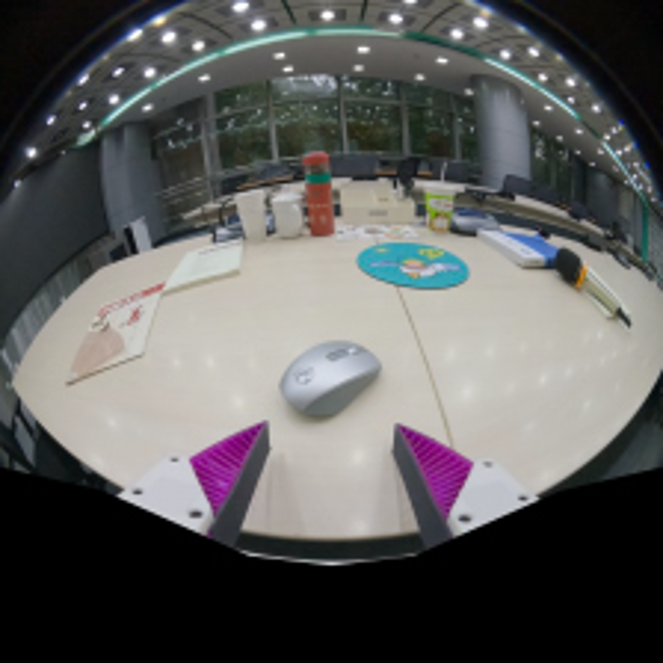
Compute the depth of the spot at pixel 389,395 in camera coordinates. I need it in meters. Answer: 0.235 m
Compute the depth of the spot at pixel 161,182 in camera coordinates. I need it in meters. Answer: 3.957 m
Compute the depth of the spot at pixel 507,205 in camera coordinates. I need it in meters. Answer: 1.530 m
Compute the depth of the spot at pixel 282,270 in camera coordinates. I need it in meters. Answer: 0.479 m
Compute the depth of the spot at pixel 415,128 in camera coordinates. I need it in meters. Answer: 4.012 m
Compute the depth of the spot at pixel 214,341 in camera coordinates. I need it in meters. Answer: 0.320 m
